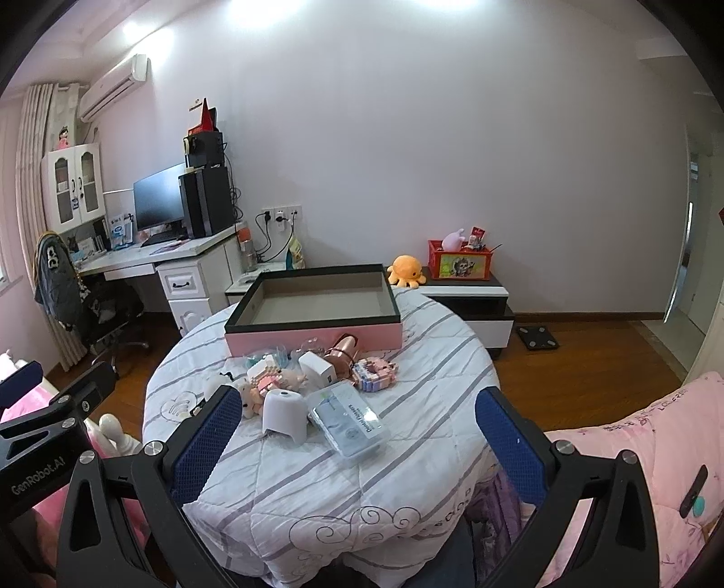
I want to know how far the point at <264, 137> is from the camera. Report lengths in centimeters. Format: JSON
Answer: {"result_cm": 132}
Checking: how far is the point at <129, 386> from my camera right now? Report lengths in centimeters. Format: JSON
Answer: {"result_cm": 127}
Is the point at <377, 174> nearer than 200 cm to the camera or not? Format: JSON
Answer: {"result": true}
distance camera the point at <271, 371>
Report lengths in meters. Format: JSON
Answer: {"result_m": 0.32}
